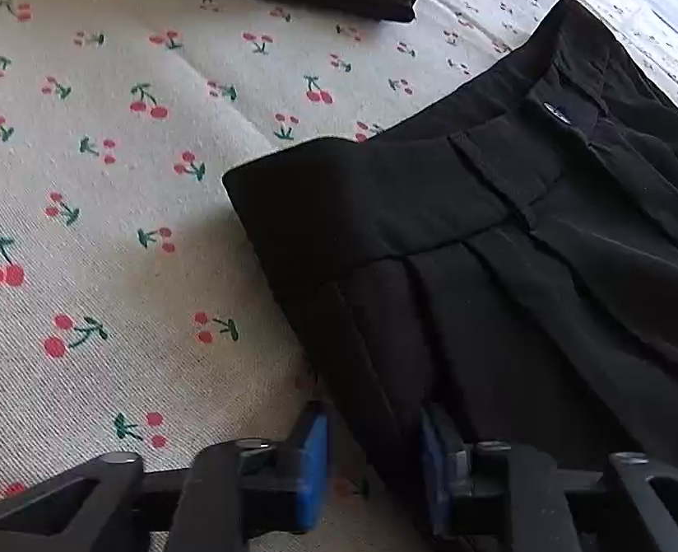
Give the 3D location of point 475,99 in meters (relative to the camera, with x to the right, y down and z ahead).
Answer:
(0.061, -0.081, 0.267)

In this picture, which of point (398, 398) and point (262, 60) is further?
point (262, 60)

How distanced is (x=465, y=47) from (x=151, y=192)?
224 millimetres

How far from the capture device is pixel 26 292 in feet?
0.50

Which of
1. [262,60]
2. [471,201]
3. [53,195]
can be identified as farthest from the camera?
[262,60]

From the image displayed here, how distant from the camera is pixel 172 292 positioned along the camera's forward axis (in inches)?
6.72

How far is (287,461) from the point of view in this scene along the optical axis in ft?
0.33

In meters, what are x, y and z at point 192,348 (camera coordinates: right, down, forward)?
(-0.040, 0.019, 0.163)

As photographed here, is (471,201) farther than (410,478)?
Yes

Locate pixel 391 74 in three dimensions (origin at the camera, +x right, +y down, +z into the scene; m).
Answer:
(0.025, -0.097, 0.285)

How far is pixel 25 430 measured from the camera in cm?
13.1

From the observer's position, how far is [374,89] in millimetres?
271

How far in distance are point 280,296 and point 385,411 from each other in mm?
44

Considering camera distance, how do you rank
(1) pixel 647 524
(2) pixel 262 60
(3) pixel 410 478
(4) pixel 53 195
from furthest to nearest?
(2) pixel 262 60, (4) pixel 53 195, (3) pixel 410 478, (1) pixel 647 524

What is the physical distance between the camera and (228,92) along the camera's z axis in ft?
0.76

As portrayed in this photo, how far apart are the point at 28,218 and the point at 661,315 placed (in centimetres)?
22.2

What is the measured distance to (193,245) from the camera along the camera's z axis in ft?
0.60

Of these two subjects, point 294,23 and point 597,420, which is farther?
point 294,23

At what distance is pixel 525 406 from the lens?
170 millimetres

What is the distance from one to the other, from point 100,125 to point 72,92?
0.02 metres

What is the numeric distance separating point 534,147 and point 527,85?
0.174 ft

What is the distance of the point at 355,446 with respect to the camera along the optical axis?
6.18 inches

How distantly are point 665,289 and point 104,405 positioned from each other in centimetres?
19.8
